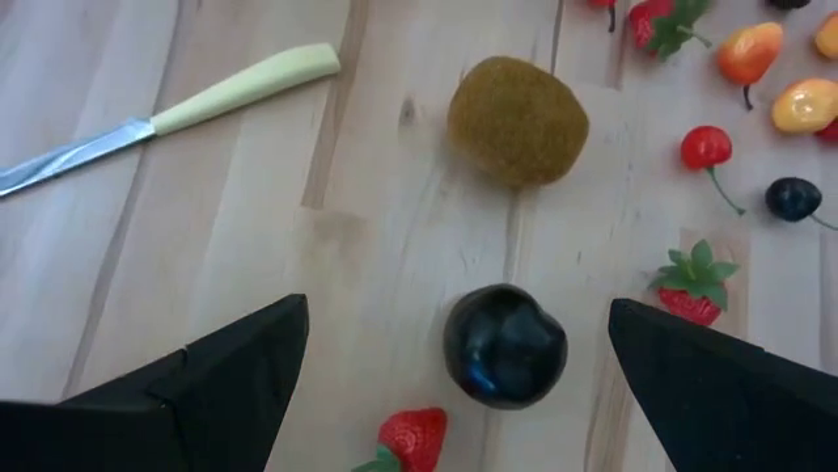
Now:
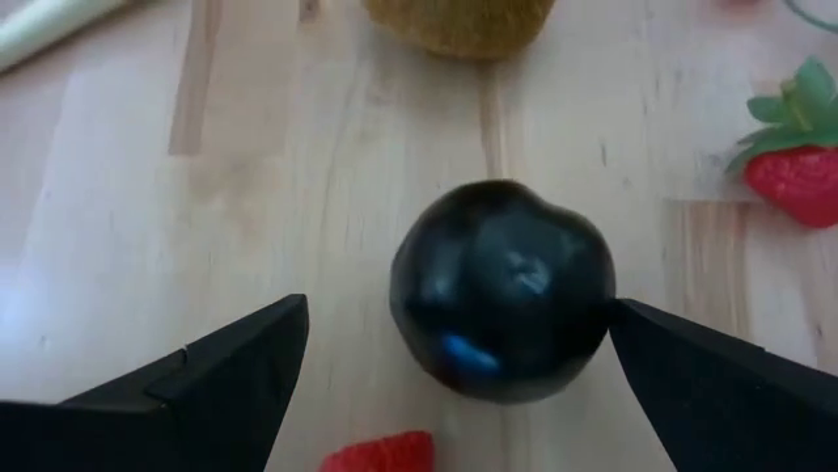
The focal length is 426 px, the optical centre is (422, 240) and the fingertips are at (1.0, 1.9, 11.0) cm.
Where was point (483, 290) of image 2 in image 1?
[499, 351]
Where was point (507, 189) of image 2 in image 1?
[522, 297]
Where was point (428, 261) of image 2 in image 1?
[474, 328]
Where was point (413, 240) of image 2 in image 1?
[467, 314]
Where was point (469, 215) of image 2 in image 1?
[500, 310]
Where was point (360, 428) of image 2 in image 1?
[406, 400]
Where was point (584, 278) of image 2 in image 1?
[548, 353]
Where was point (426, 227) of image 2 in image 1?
[474, 308]
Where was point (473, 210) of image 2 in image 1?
[502, 307]
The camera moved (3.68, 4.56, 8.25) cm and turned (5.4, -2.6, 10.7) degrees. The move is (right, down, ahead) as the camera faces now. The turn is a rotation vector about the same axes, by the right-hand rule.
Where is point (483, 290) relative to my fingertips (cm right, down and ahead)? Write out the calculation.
In image 1: (499, 351)
Lens distortion: small
Corrected for the turn = (499, 351) rotated by (-5.4, 2.6, -10.7) degrees = (545, 377)
Parallax in y = 377 − 290 = 87 px
Pixels from centre = 377 − 240 = 137 px
Depth = (focal length × move down − pixels from centre × move ahead) / parallax = (426 × 4.56 − 137 × 8.25) / 87 = (1942.56 − 1130.25) / 87 = 812.31 / 87 = 9.3 cm
Right of the camera = (x − centre x) × depth / focal length = (483 − 422) × 9.3 / 426 = 1.3 cm
Down from the camera = (y − centre y) × depth / focal length = (290 − 240) × 9.3 / 426 = 1.1 cm
From the fingertips = (right, down, depth) − fingertips = (1.3, 1.1, 9.3) − (1.0, 1.9, 11.0) = (0.3, -0.8, -1.7) cm
Between the fingers? maybe
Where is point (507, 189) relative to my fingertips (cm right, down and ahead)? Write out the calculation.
In image 1: (522, 297)
Lens distortion: small
Corrected for the turn = (522, 297) rotated by (-5.4, 2.6, -10.7) degrees = (557, 317)
Parallax in y = 317 − 189 = 128 px
Pixels from centre = 317 − 240 = 77 px
Depth = (focal length × move down − pixels from centre × move ahead) / parallax = (426 × 4.56 − 77 × 8.25) / 128 = (1942.56 − 635.25) / 128 = 1307.31 / 128 = 10.2 cm
Right of the camera = (x − centre x) × depth / focal length = (507 − 422) × 10.2 / 426 = 2.0 cm
Down from the camera = (y − centre y) × depth / focal length = (189 − 240) × 10.2 / 426 = -1.2 cm
From the fingertips = (right, down, depth) − fingertips = (2.0, -1.2, 10.2) − (1.0, 1.9, 11.0) = (1.0, -3.1, -0.8) cm
Between the fingers? no
